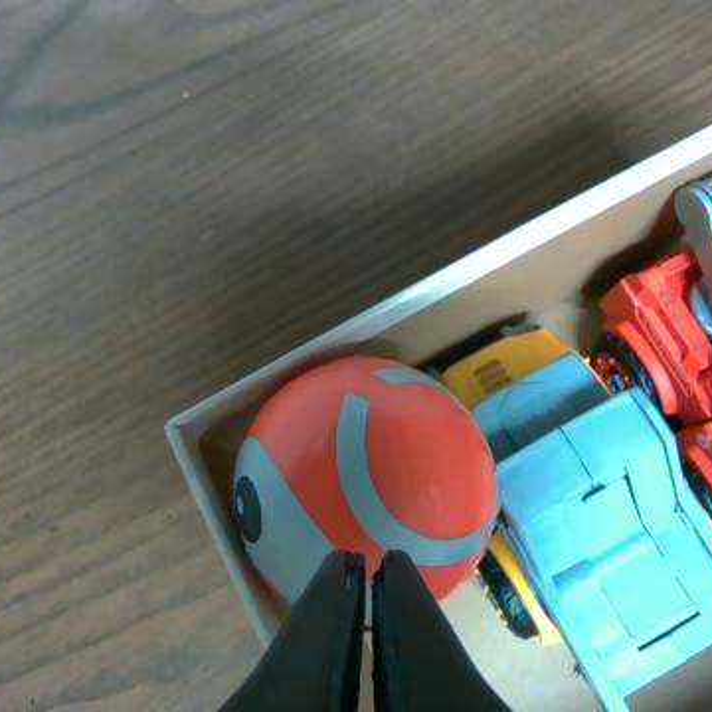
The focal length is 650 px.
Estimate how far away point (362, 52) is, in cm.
27.8
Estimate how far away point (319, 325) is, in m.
0.25
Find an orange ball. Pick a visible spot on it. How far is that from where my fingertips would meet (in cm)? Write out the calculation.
Where the fingertips would meet: at (352, 584), depth ≈ 9.5 cm
Orange ball: at (364, 465), depth ≈ 11.9 cm
Ahead = object depth − fingertip depth = 11.9 − 9.5 = 2.4 cm
Right of the fingertips ≈ 0.2 cm
Down from the fingertips ≈ -1.4 cm
Distance = √(ahead² + right² + down²) = √(2.4² + 0.2² + (-1.4)²) = 2.8 cm
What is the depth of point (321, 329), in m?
0.25
